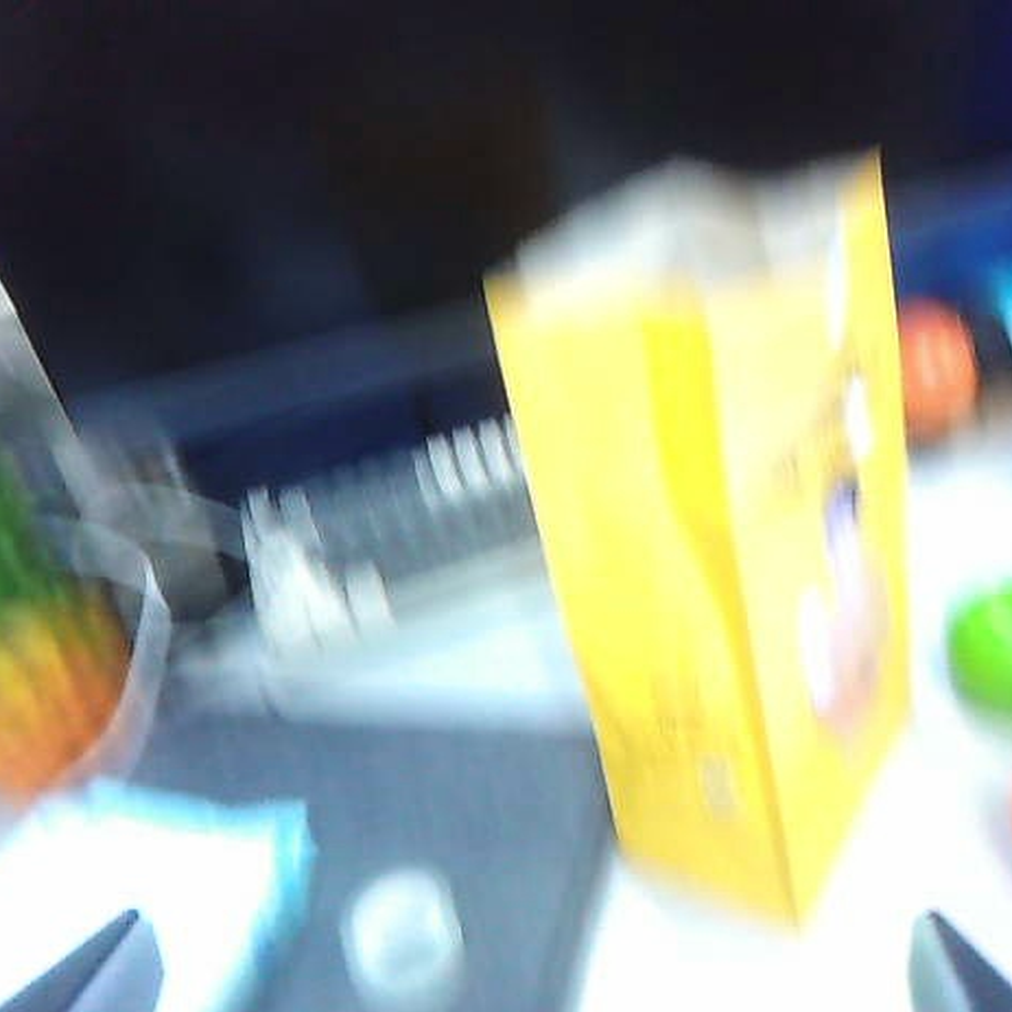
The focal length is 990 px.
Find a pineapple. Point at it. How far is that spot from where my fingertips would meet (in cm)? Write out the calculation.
Where the fingertips would meet: at (529, 924), depth ≈ 9.5 cm
Pineapple: at (18, 645), depth ≈ 49.2 cm
Forward = object depth - fingertip depth = 49.2 - 9.5 = 39.7 cm
Right of the fingertips ≈ -29.0 cm
Down from the fingertips ≈ 2.1 cm
Total distance = √(forward² + right² + down²) = √(39.7² + (-29.0)² + 2.1²) = 49.2 cm
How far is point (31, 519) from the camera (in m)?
0.51
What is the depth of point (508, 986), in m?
0.39
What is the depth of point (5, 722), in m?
0.50
